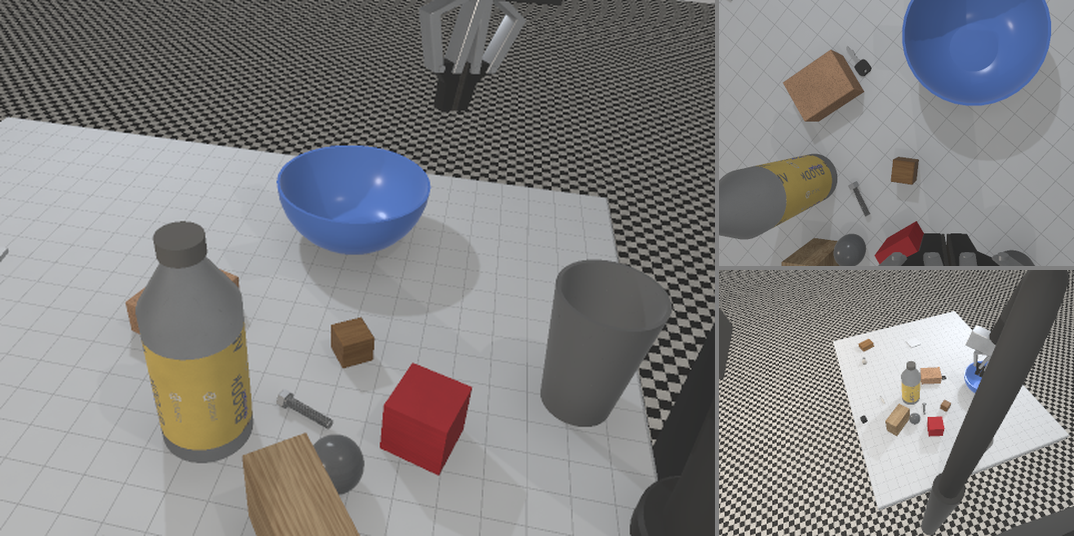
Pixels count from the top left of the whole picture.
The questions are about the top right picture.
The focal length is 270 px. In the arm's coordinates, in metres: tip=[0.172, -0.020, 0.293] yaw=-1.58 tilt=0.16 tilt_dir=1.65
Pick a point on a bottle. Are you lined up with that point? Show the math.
Bottle: at (756, 199)
Spot straight below the gripper: (961, 170)
Offset right in the picture ≈ -0.178 m
Offset up in the picture ≈ -0.009 m
Picture right, in the arm's axes = (cos(yaw), sin(yaw)) = (cos(-1.58), sin(-1.58)) = (-0.009, -1.000)
Picture up, in the arm's axes = (-sin(yaw), cos(yaw)) = (1.000, -0.009)
Move = offset right × picture right + offset up × picture up = -0.178 × (-0.009, -1.000) + (-0.009) × (1.000, -0.009) = (-0.007, 0.178) m
New position = tip + move = (0.172, -0.020) + (-0.007, 0.178) = (0.165, 0.158) m
Distance to move = √((-0.007)² + 0.178²) = 0.178 m
Lined up (within 0.02 m)? 0.178 ≥ 0.02, so no
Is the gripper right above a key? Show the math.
Key: at (859, 64)
Spot straight below the gripper: (961, 170)
Offset right in the picture ≈ -0.137 m
Offset up in the picture ≈ 0.139 m
Picture right, in the arm's axes = (cos(yaw), sin(yaw)) = (cos(-1.58), sin(-1.58)) = (-0.009, -1.000)
Picture up, in the arm's axes = (-sin(yaw), cos(yaw)) = (1.000, -0.009)
Move = offset right × picture right + offset up × picture up = -0.137 × (-0.009, -1.000) + 0.139 × (1.000, -0.009) = (0.140, 0.136) m
New position = tip + move = (0.172, -0.020) + (0.140, 0.136) = (0.312, 0.116) m
Distance to move = √(0.140² + 0.136²) = 0.195 m
Lined up (within 0.02 m)? 0.195 ≥ 0.02, so no
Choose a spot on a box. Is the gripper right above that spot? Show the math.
Box: at (823, 86)
Spot straight below the gripper: (961, 170)
Offset right in the picture ≈ -0.172 m
Offset up in the picture ≈ 0.104 m
Picture right, in the arm's axes = (cos(yaw), sin(yaw)) = (cos(-1.58), sin(-1.58)) = (-0.009, -1.000)
Picture up, in the arm's axes = (-sin(yaw), cos(yaw)) = (1.000, -0.009)
Move = offset right × picture right + offset up × picture up = -0.172 × (-0.009, -1.000) + 0.104 × (1.000, -0.009) = (0.106, 0.171) m
New position = tip + move = (0.172, -0.020) + (0.106, 0.171) = (0.278, 0.151) m
Distance to move = √(0.106² + 0.171²) = 0.201 m
Lined up (within 0.02 m)? 0.201 ≥ 0.02, so no
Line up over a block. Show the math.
Block: at (904, 171)
Spot straight below the gripper: (961, 170)
Offset right in the picture ≈ -0.068 m
Offset up in the picture ≈ 0.001 m
Picture right, in the arm's axes = (cos(yaw), sin(yaw)) = (cos(-1.58), sin(-1.58)) = (-0.009, -1.000)
Picture up, in the arm's axes = (-sin(yaw), cos(yaw)) = (1.000, -0.009)
Move = offset right × picture right + offset up × picture up = -0.068 × (-0.009, -1.000) + 0.001 × (1.000, -0.009) = (0.002, 0.068) m
New position = tip + move = (0.172, -0.020) + (0.002, 0.068) = (0.174, 0.048) m
Distance to move = √(0.002² + 0.068²) = 0.068 m
Lined up before moving (within 0.02 m)? 0.068 ≥ 0.02, so no
